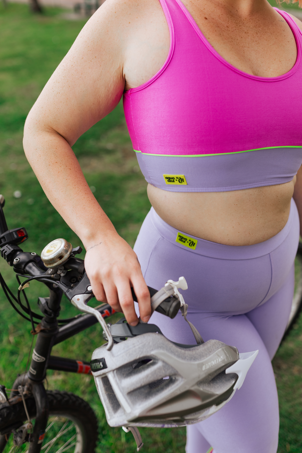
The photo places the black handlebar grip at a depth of 87 cm.
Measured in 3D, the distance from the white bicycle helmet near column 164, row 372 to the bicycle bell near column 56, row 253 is 30 cm.
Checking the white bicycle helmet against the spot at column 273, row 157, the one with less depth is the white bicycle helmet.
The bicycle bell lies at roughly 95 cm from the camera.
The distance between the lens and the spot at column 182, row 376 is 86 cm.
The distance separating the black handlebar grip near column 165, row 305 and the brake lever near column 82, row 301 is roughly 15 cm.
